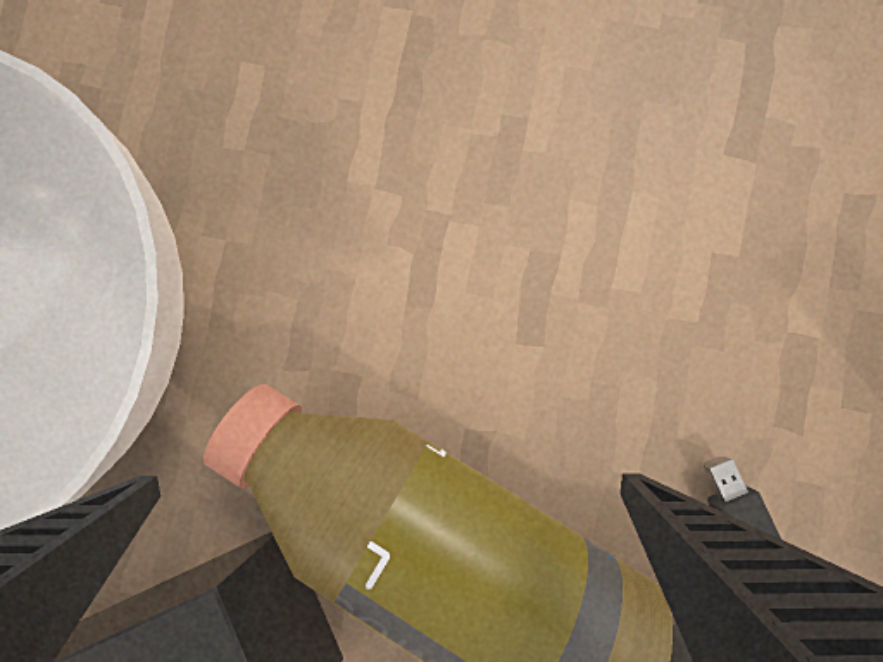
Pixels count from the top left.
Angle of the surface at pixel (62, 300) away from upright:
90°
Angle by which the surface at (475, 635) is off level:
6°
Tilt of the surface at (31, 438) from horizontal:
40°
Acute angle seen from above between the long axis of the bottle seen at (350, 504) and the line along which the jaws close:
31°
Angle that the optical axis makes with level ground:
85°
